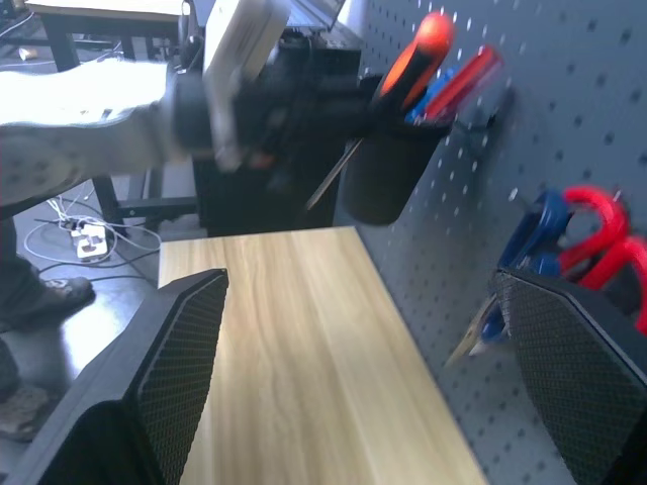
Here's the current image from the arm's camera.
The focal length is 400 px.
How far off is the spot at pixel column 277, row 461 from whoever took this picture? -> 13.9 in
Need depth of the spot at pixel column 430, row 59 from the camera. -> 9.4 in
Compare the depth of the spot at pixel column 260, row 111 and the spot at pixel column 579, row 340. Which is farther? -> the spot at pixel column 260, row 111
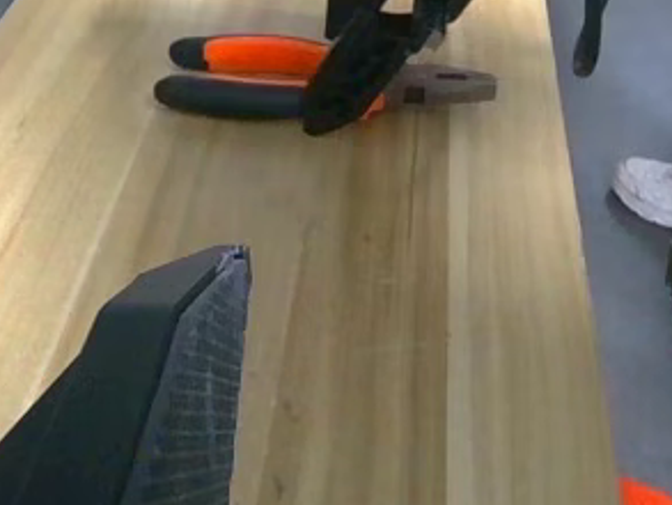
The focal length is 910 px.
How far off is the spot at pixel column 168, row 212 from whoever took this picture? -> 14.9 in
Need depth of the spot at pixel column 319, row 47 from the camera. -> 17.3 in
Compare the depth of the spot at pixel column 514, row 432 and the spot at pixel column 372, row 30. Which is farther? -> the spot at pixel column 372, row 30
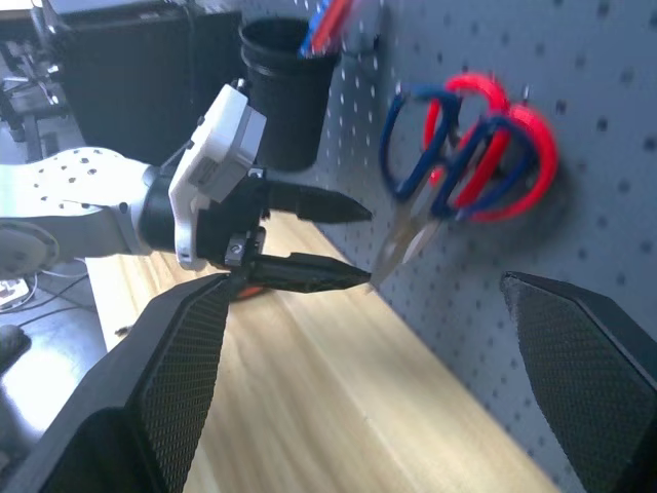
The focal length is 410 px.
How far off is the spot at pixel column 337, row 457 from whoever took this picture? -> 13.3 in
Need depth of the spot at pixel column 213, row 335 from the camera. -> 3.6 in
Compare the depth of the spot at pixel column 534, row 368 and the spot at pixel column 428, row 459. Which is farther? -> the spot at pixel column 428, row 459
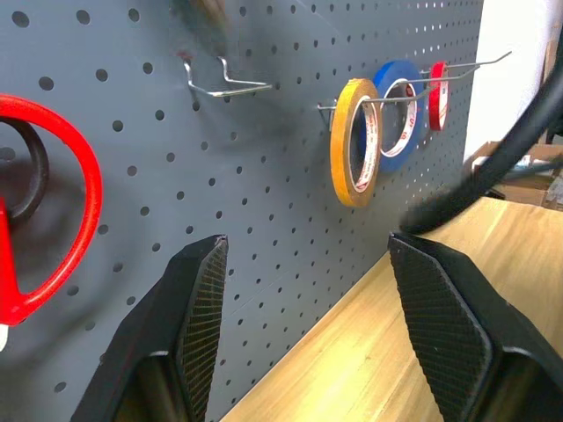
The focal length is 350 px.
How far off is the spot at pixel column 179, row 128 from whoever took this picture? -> 7.5 in
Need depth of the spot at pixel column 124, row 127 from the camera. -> 6.7 in
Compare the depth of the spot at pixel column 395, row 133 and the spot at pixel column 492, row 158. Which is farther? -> the spot at pixel column 395, row 133
